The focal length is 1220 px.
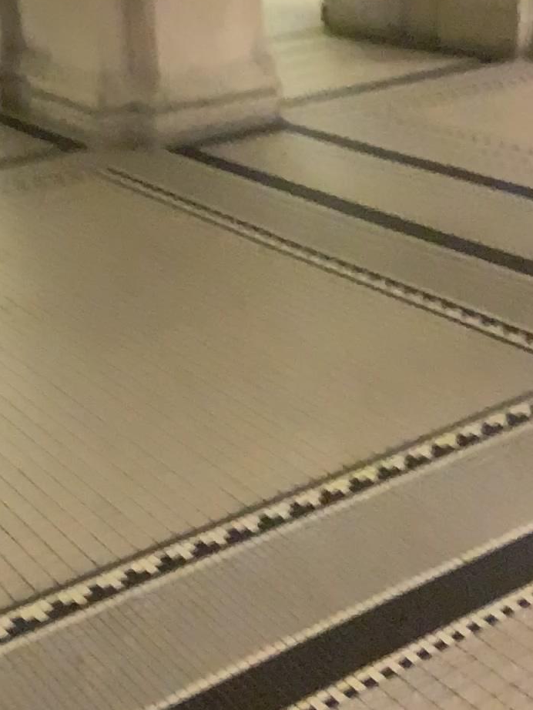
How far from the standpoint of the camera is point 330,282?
374 centimetres

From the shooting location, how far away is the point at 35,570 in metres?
2.38

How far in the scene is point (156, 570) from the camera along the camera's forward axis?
7.79 feet

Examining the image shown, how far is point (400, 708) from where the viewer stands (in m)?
1.99

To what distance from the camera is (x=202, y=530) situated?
8.20 ft

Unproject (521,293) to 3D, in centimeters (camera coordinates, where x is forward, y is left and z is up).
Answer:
(360, -74, 18)

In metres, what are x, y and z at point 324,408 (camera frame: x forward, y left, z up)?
(2.96, -0.14, -0.13)

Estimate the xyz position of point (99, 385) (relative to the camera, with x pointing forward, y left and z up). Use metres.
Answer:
(3.14, 0.43, -0.08)

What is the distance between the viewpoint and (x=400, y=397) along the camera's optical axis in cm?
300

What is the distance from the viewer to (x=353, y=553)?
7.90 ft

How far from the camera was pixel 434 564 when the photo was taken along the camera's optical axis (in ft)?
7.72

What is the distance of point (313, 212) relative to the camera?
4365mm
